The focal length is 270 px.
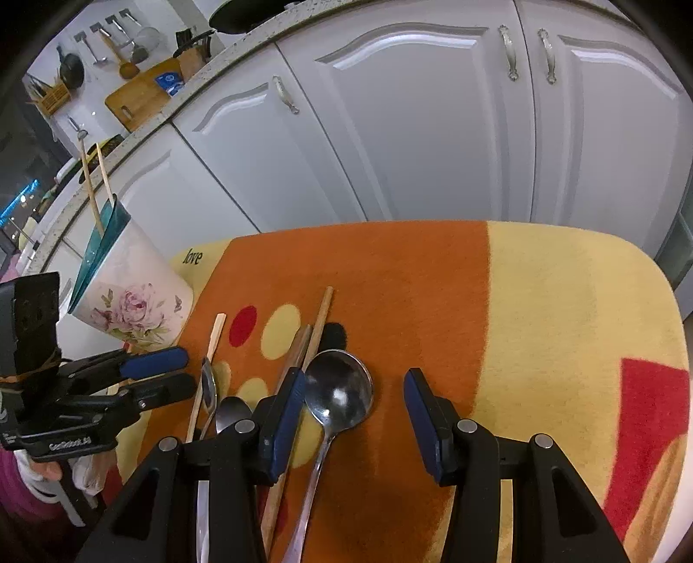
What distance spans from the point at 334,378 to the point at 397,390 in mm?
32

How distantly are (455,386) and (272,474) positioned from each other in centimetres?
9.1

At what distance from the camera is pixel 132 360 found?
153mm

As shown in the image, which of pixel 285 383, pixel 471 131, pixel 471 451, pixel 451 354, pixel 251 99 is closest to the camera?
pixel 471 451

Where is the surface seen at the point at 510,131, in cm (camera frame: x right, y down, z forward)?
(30.5, -33.2, 35.2)

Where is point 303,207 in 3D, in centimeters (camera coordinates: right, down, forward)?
(-14.0, -30.9, 77.4)

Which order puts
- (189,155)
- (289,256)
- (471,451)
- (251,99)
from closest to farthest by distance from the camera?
(471,451), (289,256), (251,99), (189,155)

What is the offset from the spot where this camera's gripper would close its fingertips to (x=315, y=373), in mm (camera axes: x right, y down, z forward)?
(-18, -4, 0)

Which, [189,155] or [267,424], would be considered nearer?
[267,424]

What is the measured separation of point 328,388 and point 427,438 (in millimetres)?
58

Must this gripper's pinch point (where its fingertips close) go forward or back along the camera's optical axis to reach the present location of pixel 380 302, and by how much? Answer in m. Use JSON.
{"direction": "forward", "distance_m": 0.031}

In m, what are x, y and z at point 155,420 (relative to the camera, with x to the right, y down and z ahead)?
(-0.182, 0.106, 0.187)

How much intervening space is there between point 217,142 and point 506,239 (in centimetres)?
78.2

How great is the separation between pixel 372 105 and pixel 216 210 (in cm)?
61.0

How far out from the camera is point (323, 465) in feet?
0.395

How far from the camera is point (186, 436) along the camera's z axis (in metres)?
0.164

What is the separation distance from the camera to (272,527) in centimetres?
10.4

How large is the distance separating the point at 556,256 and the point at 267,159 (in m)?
0.711

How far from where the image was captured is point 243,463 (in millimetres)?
61

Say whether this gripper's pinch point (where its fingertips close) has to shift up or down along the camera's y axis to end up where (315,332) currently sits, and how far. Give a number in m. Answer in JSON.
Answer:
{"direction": "up", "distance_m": 0.022}

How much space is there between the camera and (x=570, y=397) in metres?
0.089

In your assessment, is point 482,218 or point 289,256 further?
point 482,218

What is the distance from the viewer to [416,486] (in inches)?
3.91

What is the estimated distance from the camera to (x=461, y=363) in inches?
4.82

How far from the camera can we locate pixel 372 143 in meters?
0.500

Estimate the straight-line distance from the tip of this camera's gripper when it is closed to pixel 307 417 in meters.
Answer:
0.035
